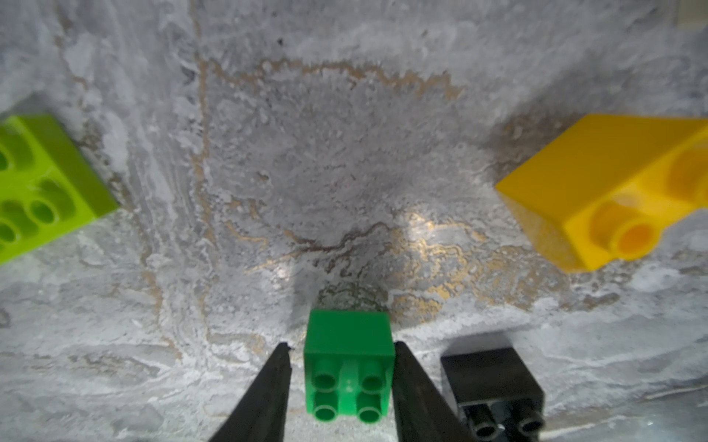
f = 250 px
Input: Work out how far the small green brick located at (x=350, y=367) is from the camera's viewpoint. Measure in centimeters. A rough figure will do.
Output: ~8 centimeters.
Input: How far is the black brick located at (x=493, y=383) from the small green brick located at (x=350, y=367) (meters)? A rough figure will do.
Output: ~0.06 meters.
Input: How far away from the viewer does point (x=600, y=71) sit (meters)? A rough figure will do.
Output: ~0.07 meters.
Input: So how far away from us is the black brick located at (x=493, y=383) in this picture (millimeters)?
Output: ~97 millimeters.
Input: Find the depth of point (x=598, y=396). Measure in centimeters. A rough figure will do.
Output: ~12 centimeters.
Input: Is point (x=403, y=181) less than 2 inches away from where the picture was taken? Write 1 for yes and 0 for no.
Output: 0
